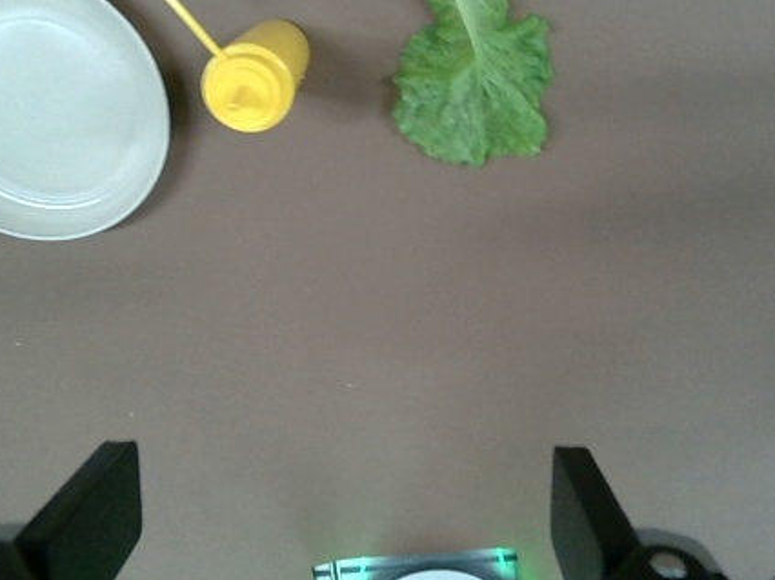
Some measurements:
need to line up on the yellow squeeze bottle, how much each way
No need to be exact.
You'd go 6 centimetres to the left and 10 centimetres up.
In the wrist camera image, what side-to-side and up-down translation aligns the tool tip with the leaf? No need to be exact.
Move 7 centimetres to the right and 11 centimetres up.
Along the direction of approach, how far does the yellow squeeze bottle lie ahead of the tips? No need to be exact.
21 centimetres ahead.
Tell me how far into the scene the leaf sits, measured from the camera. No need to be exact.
That's 49 centimetres.
